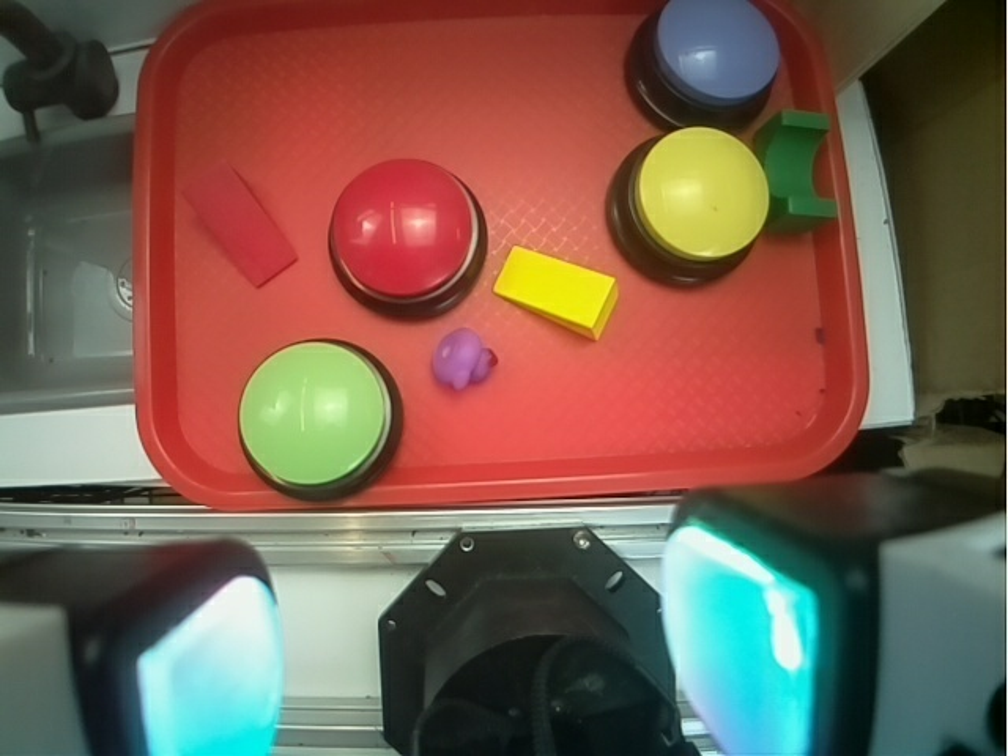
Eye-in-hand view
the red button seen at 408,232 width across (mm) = 78
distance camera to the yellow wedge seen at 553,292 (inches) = 11.1
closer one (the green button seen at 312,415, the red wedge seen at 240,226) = green button
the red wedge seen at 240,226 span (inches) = 2.8
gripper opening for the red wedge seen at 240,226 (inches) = 1.2
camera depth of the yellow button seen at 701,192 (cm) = 26.3
